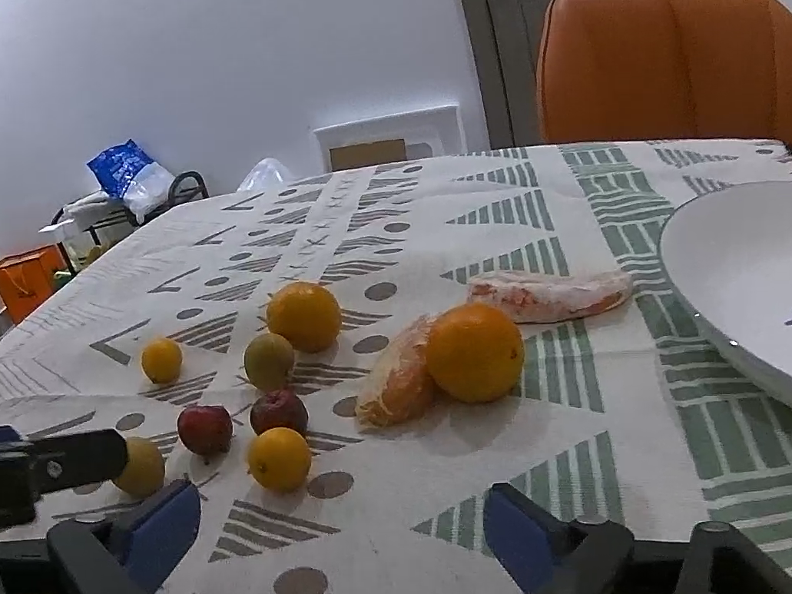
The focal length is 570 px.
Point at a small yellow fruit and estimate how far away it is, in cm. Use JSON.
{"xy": [278, 456], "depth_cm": 21.8}
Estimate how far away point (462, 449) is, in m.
0.220
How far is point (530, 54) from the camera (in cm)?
144.6
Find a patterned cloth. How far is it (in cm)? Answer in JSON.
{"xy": [628, 422], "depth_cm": 20.4}
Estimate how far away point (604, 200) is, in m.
0.360
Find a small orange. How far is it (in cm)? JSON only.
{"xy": [475, 349], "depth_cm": 22.3}
